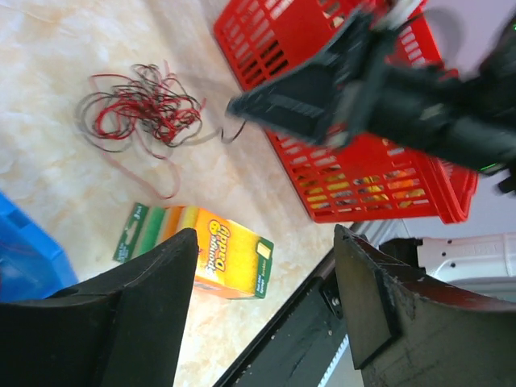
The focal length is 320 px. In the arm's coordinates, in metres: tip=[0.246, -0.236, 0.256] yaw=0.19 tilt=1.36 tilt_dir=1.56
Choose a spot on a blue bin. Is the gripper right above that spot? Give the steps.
Blue bin: pixel (29, 276)
Going straight down, the gripper lands at: (104, 282)
Gap right in the image ≈ -0.065 m
Gap up in the image ≈ -0.002 m
Image right, in the arm's axes = (cos(yaw), sin(yaw)) = (cos(0.19), sin(0.19)) = (0.982, 0.189)
Image up, in the arm's axes = (-sin(yaw), cos(yaw)) = (-0.189, 0.982)
Move = gap right * image right + gap up * image up = -0.065 * (0.982, 0.189) + (-0.002) * (-0.189, 0.982) = (-0.063, -0.014) m
New position = tip + move = (0.246, -0.236) + (-0.063, -0.014) = (0.183, -0.250) m
Distance to move = sqrt((-0.063)^2 + (-0.014)^2) = 0.065 m
Lined up (within 0.02 m)? 0.065 >= 0.02, so no
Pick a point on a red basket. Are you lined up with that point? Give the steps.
Red basket: pixel (376, 179)
Going straight down, the gripper lands at: (104, 282)
Gap right in the image ≈ 0.299 m
Gap up in the image ≈ 0.159 m
Image right, in the arm's axes = (cos(yaw), sin(yaw)) = (cos(0.19), sin(0.19)) = (0.982, 0.189)
Image up, in the arm's axes = (-sin(yaw), cos(yaw)) = (-0.189, 0.982)
Move = gap right * image right + gap up * image up = 0.299 * (0.982, 0.189) + 0.159 * (-0.189, 0.982) = (0.264, 0.213) m
New position = tip + move = (0.246, -0.236) + (0.264, 0.213) = (0.510, -0.023) m
Distance to move = sqrt(0.264^2 + 0.213^2) = 0.339 m
Lined up (within 0.02 m)? 0.339 >= 0.02, so no
